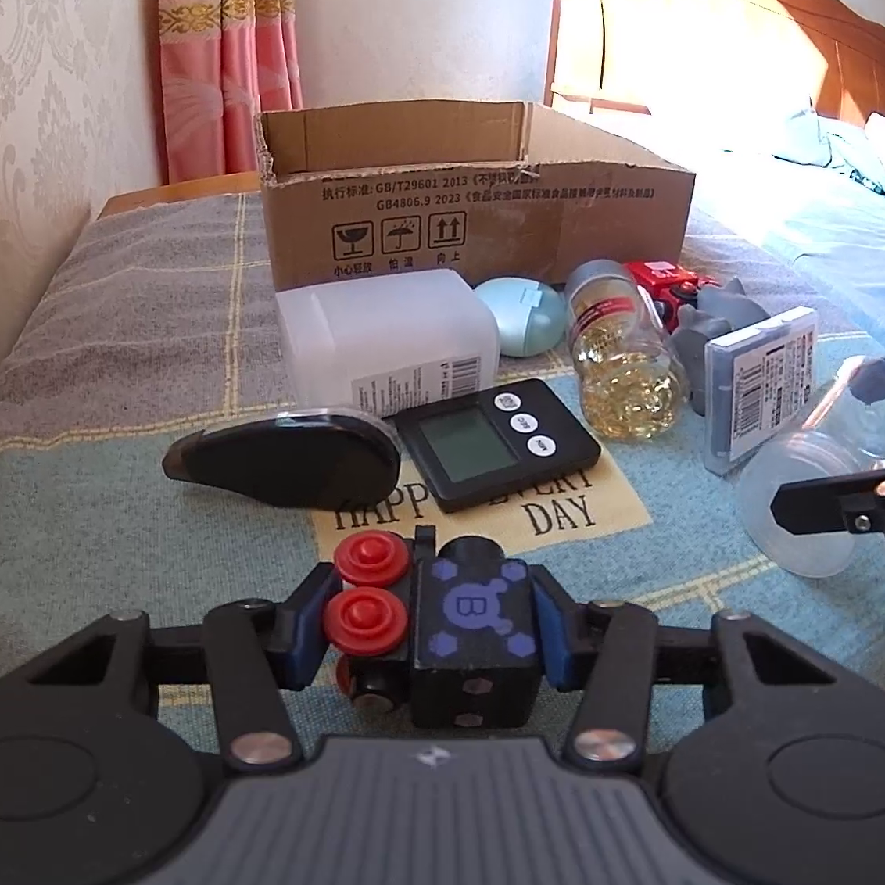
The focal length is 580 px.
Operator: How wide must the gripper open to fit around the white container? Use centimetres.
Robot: Around 8.4 centimeters
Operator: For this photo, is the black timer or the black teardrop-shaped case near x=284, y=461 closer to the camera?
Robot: The black teardrop-shaped case
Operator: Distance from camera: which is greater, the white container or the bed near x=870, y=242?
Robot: The bed
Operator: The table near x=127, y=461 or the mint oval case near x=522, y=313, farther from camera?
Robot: The mint oval case
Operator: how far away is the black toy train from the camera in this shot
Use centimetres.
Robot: Around 12.3 centimeters
